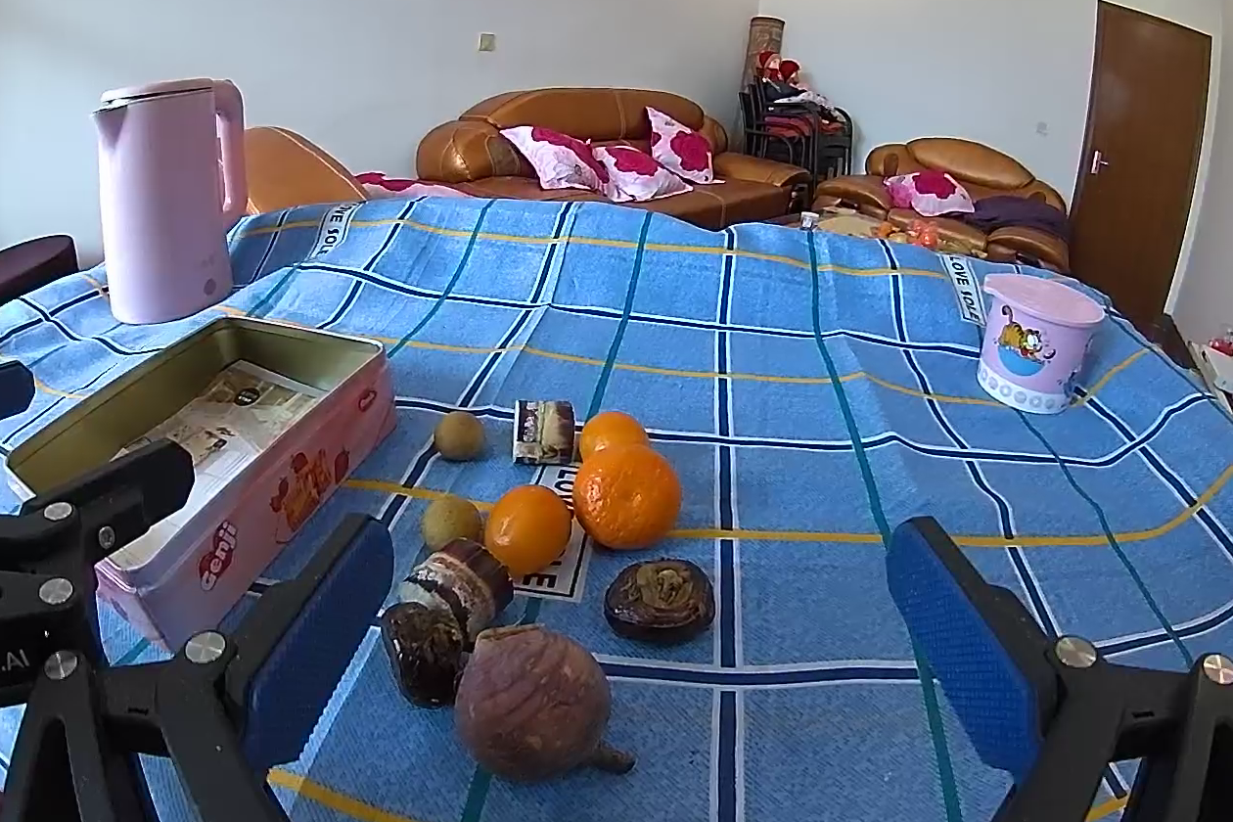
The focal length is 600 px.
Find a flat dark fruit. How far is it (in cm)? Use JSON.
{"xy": [661, 598], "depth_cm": 21.0}
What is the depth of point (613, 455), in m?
0.256
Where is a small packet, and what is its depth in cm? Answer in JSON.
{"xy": [545, 429], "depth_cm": 29.8}
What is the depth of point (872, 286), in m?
0.510
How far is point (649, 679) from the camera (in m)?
0.195
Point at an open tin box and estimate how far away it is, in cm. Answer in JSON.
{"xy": [279, 515], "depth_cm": 22.8}
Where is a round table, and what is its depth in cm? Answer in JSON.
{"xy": [1072, 554], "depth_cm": 24.8}
